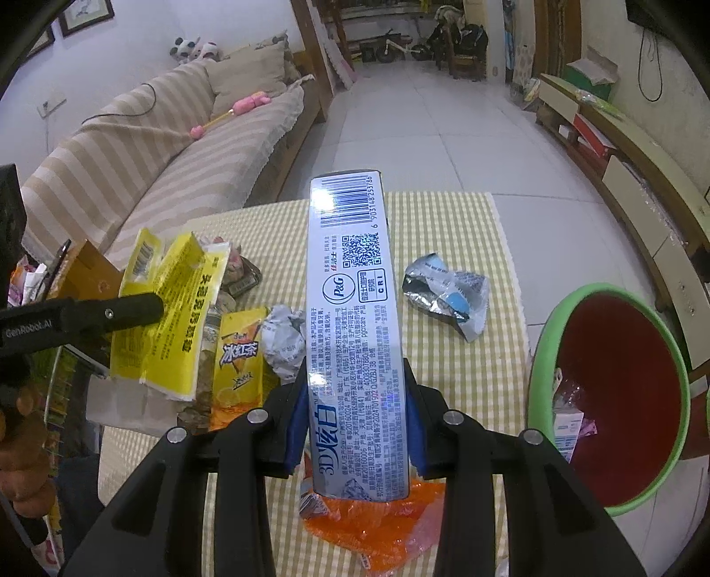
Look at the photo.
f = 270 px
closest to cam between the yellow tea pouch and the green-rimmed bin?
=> green-rimmed bin
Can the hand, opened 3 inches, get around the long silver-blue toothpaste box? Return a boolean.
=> True
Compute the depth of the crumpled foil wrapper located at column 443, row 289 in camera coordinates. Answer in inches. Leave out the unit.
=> 9.0
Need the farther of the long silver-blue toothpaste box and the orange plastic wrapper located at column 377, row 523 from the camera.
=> orange plastic wrapper
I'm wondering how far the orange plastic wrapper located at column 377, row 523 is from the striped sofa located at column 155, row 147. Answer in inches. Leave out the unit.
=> 54.7
